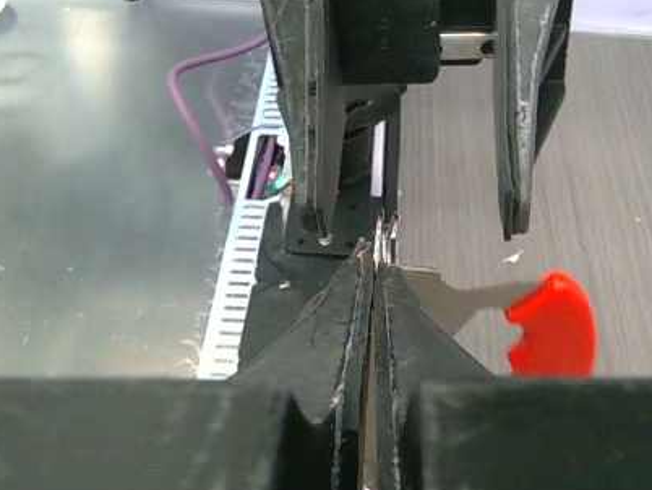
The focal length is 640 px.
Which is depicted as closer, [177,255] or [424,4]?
[424,4]

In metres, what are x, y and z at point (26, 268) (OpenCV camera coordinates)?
(-0.237, 0.018, 0.528)

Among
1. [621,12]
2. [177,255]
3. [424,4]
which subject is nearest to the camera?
[424,4]

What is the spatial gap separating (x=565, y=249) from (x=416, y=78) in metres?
0.353

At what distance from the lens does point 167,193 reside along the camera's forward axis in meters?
0.569

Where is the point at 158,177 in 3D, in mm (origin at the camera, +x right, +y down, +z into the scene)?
(-149, -61, 581)

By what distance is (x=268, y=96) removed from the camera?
0.637 meters

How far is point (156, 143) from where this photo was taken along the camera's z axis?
1.983 feet

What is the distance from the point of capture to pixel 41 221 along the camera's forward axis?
0.554 m

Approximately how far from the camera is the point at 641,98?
2.074 ft

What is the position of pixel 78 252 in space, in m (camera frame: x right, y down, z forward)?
(-0.200, 0.005, 0.536)

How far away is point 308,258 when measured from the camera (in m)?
0.525

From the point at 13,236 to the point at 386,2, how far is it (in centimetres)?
44.4

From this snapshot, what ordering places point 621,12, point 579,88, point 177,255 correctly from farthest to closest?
point 621,12, point 579,88, point 177,255

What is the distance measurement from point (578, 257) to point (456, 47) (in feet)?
1.160

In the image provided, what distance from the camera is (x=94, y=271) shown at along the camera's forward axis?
0.524 metres

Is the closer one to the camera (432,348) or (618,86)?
(432,348)

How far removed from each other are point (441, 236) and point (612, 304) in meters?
0.149

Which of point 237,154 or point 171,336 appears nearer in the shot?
point 171,336

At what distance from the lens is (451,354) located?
91 mm

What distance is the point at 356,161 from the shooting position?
1.761ft

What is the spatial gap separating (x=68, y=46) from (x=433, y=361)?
0.705 meters

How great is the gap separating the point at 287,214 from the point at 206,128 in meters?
0.134
